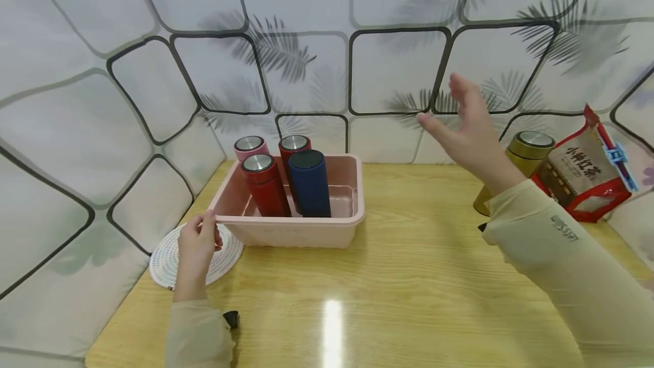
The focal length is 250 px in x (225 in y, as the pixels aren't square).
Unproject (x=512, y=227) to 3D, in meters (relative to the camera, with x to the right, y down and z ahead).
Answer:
(0.209, 0.056, 0.276)

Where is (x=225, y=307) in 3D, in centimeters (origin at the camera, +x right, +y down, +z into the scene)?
(-18.7, 25.6, 45.6)

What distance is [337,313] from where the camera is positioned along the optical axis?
16.97 inches

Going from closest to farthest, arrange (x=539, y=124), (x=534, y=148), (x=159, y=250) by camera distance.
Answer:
(x=534, y=148) → (x=159, y=250) → (x=539, y=124)

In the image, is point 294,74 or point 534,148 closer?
point 534,148

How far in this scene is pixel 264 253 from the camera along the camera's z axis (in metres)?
0.533

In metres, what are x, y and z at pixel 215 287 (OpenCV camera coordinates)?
(-0.218, 0.228, 0.485)

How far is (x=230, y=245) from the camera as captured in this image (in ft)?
1.786

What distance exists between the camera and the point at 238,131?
27.45 inches

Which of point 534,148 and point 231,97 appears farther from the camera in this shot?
point 231,97

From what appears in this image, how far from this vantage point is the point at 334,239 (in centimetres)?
47.5

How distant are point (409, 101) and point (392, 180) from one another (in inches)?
9.14

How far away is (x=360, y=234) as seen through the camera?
0.554 metres

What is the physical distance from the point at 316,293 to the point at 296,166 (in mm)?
268

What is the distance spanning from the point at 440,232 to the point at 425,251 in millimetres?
66

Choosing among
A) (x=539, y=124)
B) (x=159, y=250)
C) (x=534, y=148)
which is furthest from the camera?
(x=539, y=124)

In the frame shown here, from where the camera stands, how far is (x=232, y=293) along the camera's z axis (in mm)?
474

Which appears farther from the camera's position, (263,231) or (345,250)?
(345,250)

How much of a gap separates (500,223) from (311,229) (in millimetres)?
290

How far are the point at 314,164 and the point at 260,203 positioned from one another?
143 millimetres

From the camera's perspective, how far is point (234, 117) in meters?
0.659

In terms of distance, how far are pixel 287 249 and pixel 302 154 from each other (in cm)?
24.4

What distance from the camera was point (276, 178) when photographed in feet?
1.504
